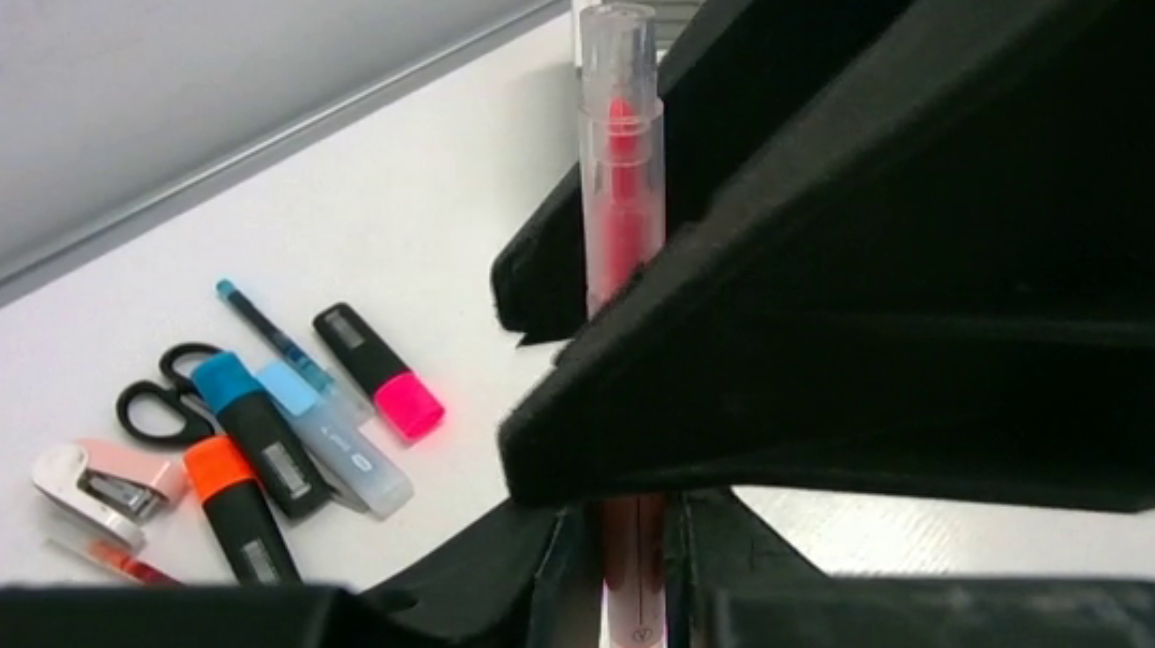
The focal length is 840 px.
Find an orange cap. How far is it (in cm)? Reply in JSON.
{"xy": [215, 464], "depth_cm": 42.2}
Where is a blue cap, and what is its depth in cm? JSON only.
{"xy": [297, 395], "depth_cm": 44.9}
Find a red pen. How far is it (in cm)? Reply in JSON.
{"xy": [621, 106], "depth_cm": 9.7}
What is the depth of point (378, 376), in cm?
46.0
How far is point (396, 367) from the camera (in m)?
0.463
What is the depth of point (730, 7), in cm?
10.3
